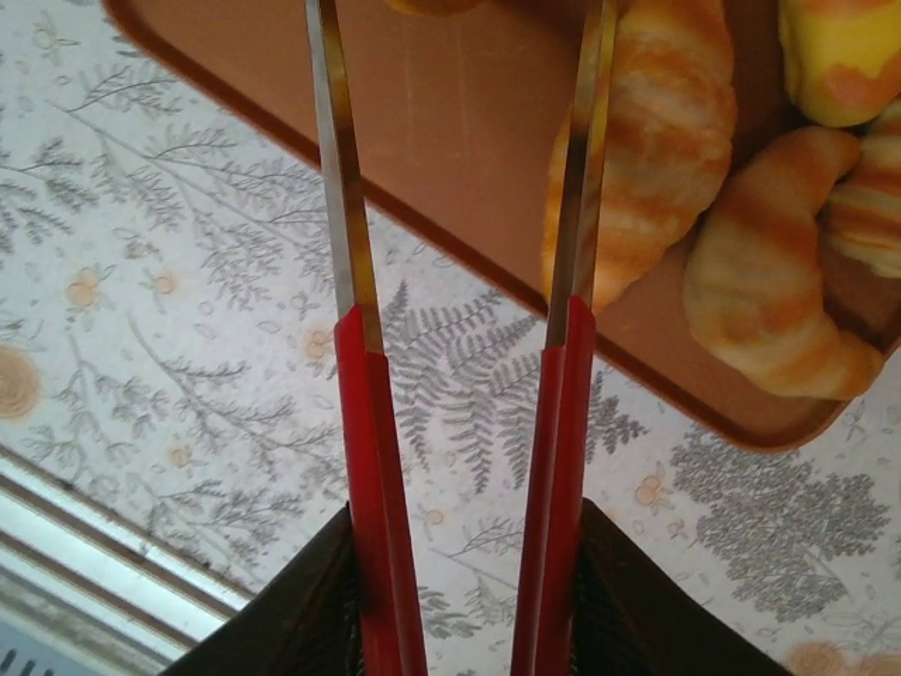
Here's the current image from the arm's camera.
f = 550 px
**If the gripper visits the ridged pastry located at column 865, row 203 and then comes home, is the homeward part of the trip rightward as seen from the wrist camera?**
No.

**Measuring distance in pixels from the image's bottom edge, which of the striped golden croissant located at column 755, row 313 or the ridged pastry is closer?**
The striped golden croissant.

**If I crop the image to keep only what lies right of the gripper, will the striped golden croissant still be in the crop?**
Yes.

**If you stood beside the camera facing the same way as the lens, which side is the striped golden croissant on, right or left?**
Right.

